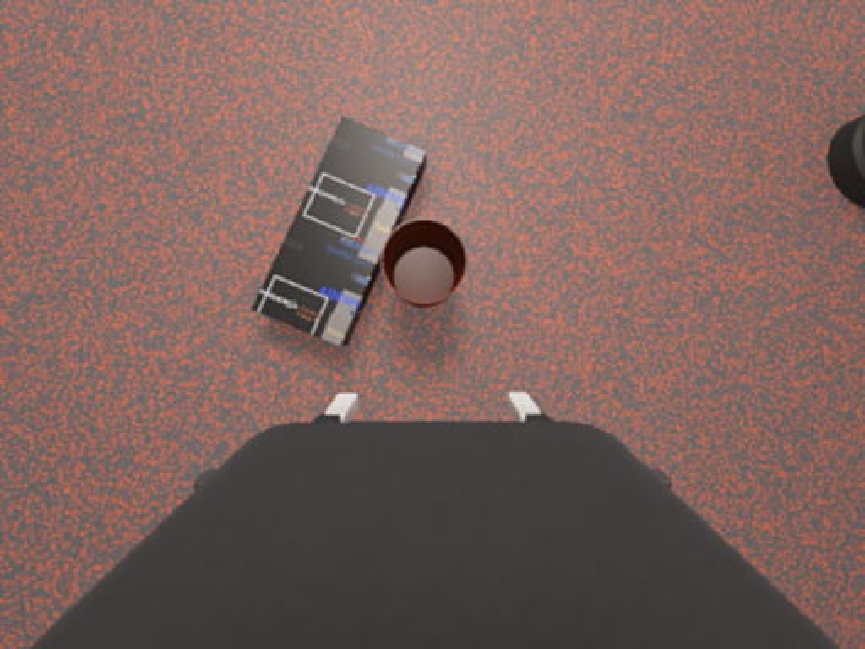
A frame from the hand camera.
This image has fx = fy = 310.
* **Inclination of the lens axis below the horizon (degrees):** 85
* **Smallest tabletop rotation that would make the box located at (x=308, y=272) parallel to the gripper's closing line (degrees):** 67
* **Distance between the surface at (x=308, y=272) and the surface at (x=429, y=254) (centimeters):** 10
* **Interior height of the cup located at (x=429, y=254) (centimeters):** 5
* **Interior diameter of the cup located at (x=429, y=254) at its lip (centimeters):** 6
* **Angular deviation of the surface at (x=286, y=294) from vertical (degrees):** 90
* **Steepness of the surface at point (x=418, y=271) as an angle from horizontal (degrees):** 0
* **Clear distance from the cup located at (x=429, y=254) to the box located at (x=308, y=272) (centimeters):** 1
